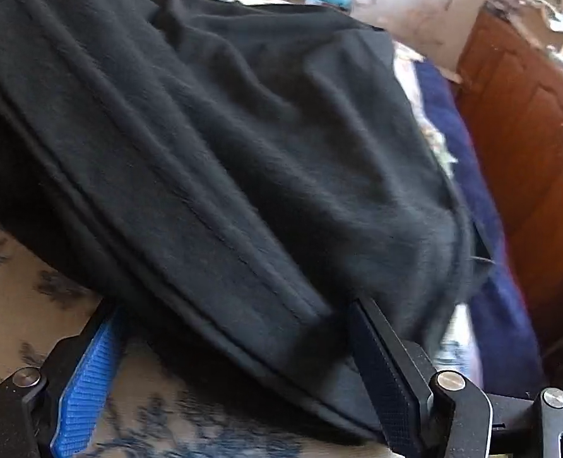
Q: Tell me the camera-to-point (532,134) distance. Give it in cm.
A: ~121.9 centimetres
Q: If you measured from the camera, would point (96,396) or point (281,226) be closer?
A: point (96,396)
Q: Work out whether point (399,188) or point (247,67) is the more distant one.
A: point (247,67)
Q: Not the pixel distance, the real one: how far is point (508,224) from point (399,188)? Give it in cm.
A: ~141.0 centimetres
